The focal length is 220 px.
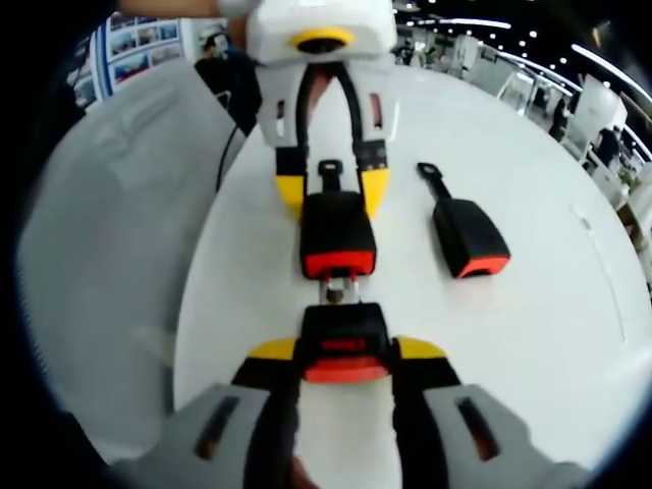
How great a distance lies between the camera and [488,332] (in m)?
0.124

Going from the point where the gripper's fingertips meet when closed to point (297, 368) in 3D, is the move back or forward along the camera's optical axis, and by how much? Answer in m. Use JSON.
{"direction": "back", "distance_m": 0.039}

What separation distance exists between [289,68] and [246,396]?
16.8 cm

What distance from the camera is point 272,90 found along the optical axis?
10.9cm

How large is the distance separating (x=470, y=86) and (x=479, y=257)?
1448 millimetres

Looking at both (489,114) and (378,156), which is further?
(489,114)

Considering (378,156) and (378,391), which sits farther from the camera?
(378,156)

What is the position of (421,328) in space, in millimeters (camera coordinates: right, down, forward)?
(59, 56, 132)

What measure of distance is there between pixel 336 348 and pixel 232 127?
0.344 metres

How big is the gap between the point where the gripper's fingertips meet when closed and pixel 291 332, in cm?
3.3

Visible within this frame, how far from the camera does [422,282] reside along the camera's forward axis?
0.152 m

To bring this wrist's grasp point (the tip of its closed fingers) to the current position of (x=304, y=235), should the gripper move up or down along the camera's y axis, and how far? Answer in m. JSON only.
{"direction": "up", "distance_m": 0.069}

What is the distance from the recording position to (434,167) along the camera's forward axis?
0.228 metres

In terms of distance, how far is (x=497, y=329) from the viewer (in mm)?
125

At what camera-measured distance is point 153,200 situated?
0.472 feet

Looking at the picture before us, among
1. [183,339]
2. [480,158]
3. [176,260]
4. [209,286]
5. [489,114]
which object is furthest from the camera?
[489,114]

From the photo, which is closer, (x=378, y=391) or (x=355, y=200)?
(x=378, y=391)

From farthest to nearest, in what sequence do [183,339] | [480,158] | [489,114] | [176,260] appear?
1. [489,114]
2. [480,158]
3. [176,260]
4. [183,339]

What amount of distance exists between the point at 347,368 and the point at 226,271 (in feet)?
0.388

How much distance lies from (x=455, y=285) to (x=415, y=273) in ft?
0.118

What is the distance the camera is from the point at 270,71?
99 millimetres

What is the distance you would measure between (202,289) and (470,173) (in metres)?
0.334

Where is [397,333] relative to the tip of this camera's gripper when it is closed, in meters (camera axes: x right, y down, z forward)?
(0.037, -0.004, 0.005)

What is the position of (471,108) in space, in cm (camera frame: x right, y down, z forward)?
(42.6, -43.4, 46.9)

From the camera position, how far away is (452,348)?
0.121 m

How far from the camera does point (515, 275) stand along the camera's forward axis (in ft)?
0.495

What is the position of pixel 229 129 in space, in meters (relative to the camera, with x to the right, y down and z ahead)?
(-0.166, -0.184, 0.273)
